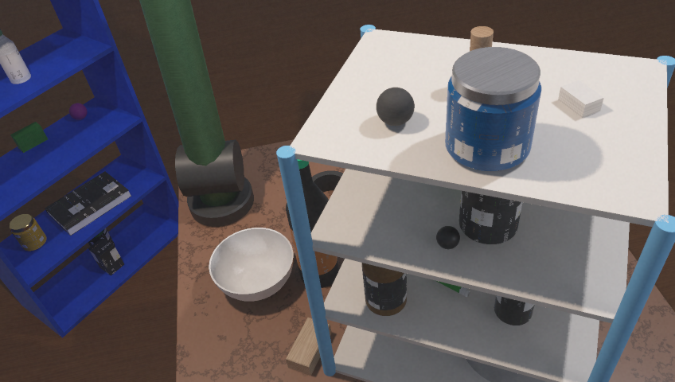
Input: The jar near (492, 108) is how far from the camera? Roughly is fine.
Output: 54 centimetres.
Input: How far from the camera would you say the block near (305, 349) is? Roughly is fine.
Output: 98 centimetres.
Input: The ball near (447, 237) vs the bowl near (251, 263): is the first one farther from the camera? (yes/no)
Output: No.
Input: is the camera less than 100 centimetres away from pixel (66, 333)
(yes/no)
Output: No.
